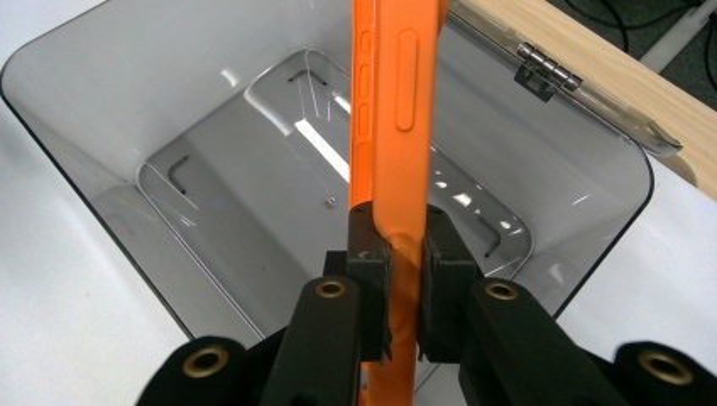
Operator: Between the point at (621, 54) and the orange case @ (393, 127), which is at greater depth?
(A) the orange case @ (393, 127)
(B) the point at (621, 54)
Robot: B
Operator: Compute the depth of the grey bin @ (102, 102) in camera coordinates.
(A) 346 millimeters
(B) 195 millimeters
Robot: B
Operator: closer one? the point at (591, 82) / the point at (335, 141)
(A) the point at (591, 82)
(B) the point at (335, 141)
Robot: B
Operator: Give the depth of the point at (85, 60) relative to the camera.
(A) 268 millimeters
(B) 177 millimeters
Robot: B
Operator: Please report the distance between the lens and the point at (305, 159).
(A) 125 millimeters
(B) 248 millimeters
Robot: B
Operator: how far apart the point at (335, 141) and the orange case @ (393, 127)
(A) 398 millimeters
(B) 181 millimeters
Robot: B
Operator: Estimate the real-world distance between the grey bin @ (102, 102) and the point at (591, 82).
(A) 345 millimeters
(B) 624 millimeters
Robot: A
